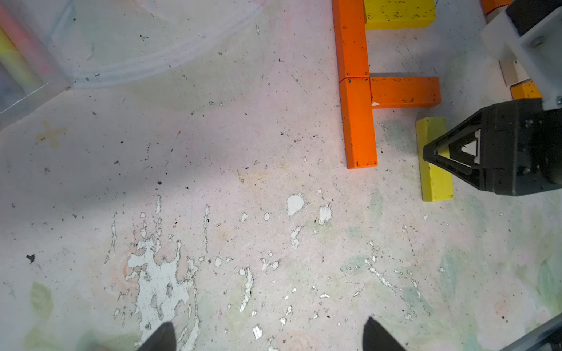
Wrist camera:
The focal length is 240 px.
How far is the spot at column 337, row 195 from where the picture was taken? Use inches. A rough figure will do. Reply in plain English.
Along the camera's viewing axis, the spot at column 337, row 195 is 11 in out.
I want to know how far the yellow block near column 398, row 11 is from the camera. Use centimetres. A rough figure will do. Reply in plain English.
From where the picture was taken, the yellow block near column 398, row 11 is about 28 cm away.
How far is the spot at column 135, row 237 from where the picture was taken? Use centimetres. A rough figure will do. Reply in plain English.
In this image, the depth of the spot at column 135, row 237 is roughly 21 cm.
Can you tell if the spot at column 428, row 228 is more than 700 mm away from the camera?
no
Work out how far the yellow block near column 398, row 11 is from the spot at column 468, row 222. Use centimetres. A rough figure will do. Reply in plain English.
The Euclidean distance from the yellow block near column 398, row 11 to the spot at column 468, row 222 measures 25 cm.
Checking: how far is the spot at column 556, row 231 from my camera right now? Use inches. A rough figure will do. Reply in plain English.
Along the camera's viewing axis, the spot at column 556, row 231 is 14 in out.
